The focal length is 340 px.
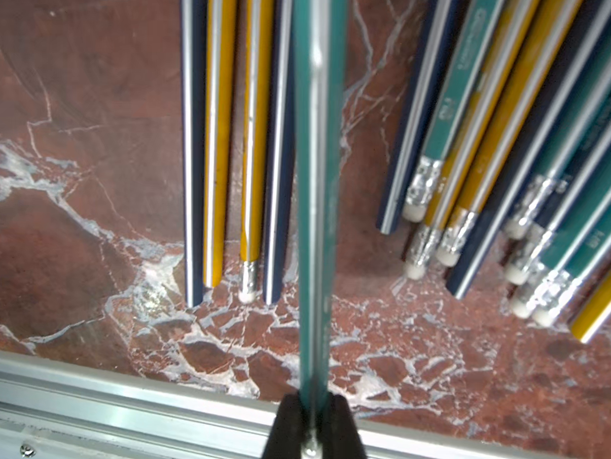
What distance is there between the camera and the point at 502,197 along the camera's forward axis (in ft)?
0.318

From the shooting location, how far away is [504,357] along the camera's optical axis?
132mm

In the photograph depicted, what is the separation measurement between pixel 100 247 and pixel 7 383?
0.141 m

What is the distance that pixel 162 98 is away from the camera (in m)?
0.109

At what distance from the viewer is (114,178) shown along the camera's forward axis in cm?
12.8

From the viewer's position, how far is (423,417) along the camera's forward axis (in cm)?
15.7

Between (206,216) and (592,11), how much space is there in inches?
4.62

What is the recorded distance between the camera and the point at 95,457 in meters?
0.231

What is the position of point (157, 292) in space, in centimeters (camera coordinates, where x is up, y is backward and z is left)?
(-2.5, -15.2, 6.5)

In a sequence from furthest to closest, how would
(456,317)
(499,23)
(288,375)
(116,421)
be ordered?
(116,421) → (288,375) → (456,317) → (499,23)

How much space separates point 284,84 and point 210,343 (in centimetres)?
11.7

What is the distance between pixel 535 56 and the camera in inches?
3.13

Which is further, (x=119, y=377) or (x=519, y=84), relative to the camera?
(x=119, y=377)

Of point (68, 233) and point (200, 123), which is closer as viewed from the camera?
point (200, 123)

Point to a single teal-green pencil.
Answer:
(315, 117)

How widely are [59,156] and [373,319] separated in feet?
0.433

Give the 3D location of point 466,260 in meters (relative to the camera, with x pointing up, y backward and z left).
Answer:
(-0.009, -0.109, -0.052)

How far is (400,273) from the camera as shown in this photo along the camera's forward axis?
0.124 meters
